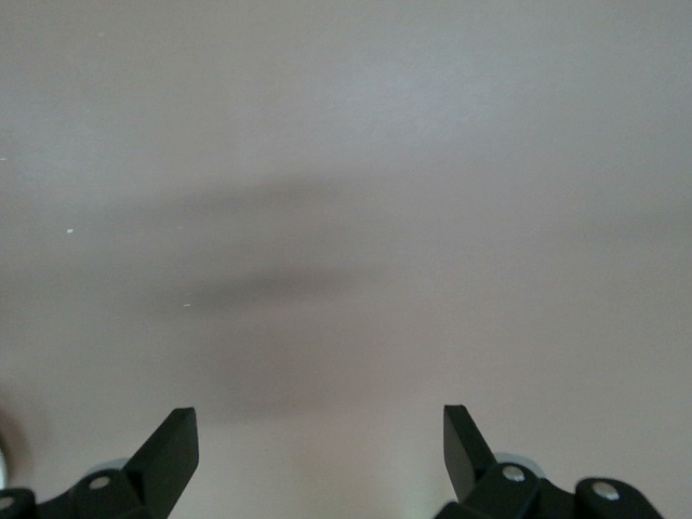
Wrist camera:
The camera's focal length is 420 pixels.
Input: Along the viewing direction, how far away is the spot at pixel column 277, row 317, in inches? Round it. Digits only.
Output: 21
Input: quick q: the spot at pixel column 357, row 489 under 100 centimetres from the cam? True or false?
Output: true
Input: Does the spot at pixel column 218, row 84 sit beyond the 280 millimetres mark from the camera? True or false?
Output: true
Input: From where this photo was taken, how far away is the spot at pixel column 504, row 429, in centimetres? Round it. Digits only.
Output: 57
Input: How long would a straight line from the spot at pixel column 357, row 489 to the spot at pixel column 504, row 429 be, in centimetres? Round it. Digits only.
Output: 23
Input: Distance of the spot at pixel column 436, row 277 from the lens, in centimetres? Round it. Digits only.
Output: 51
